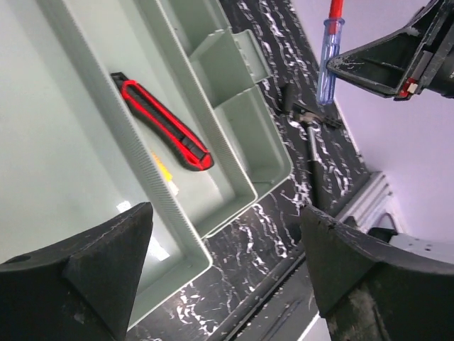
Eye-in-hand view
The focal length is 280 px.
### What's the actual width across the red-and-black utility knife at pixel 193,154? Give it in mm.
I'd estimate 31 mm.

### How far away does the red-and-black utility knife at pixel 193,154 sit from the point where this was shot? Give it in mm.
I'd say 348 mm.

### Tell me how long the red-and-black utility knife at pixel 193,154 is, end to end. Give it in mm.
About 157 mm.

